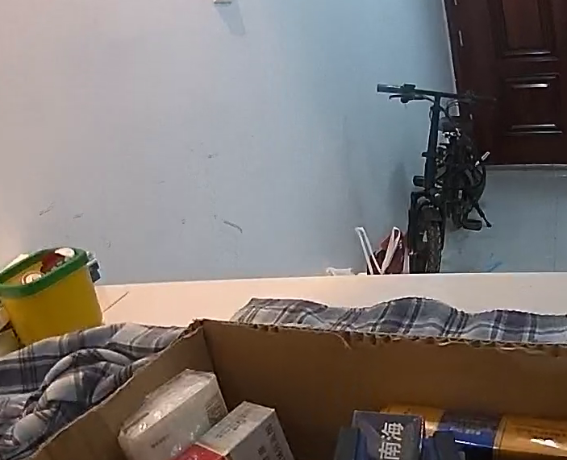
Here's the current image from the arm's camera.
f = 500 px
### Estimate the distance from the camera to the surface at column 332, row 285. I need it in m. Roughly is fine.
0.5 m

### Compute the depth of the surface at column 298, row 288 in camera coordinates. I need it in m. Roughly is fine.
0.5 m

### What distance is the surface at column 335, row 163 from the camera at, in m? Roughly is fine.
1.9 m

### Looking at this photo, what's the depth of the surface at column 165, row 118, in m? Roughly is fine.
1.2 m

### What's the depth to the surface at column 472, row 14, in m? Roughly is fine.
3.5 m

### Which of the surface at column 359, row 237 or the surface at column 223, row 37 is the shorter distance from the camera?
the surface at column 223, row 37

